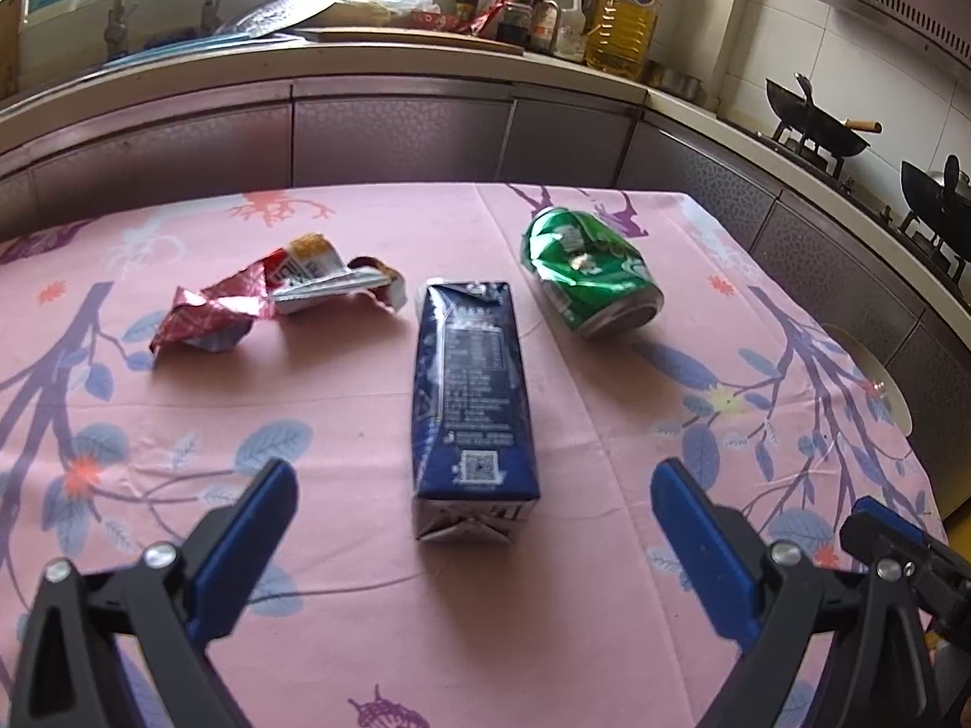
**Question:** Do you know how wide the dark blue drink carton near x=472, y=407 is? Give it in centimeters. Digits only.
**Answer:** 4.5

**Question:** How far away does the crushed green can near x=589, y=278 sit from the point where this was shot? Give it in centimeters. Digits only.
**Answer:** 25.3

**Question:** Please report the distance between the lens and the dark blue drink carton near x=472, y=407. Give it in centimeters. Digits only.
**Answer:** 16.0

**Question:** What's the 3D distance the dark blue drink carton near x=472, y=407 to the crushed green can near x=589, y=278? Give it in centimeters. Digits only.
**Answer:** 13.4

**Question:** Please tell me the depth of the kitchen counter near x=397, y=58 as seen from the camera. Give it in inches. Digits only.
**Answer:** 19.8

